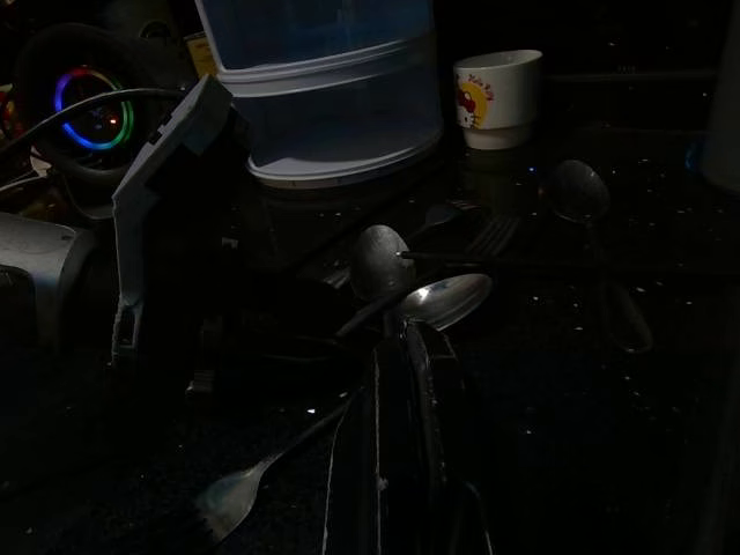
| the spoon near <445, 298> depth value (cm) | 24.7 |
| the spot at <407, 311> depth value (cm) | 23.8 |
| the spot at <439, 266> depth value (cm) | 29.7 |
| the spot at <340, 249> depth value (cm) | 35.3 |
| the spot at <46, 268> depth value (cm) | 18.7 |
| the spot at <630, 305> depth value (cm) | 24.5 |
